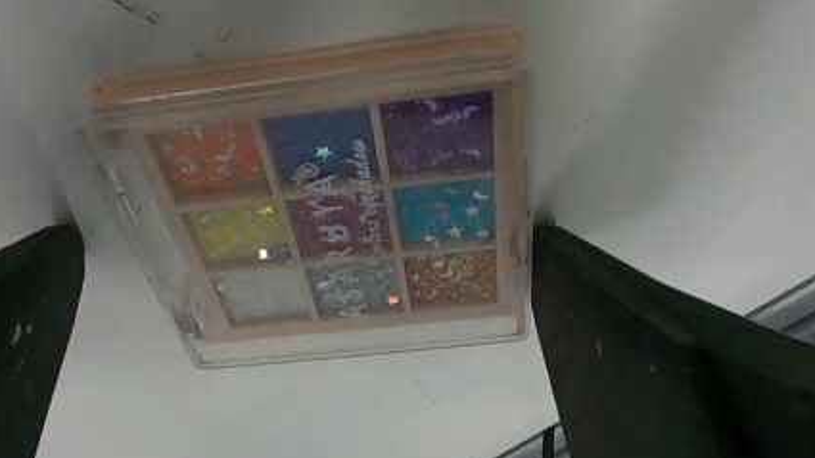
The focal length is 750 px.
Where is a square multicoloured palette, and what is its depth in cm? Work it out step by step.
Pixel: (325, 215)
Edge pixels: (132, 225), (524, 192)
Apparent size = sqrt((524 - 132)^2 + (225 - 192)^2) = 393 px
Physical size: about 7.5 cm
Distance from the camera = focal length * physical size / apparent size = 750 * 7.5 / 393 = 14.3 cm
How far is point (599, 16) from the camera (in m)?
0.11
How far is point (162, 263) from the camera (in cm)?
15.4
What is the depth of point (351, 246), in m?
0.15
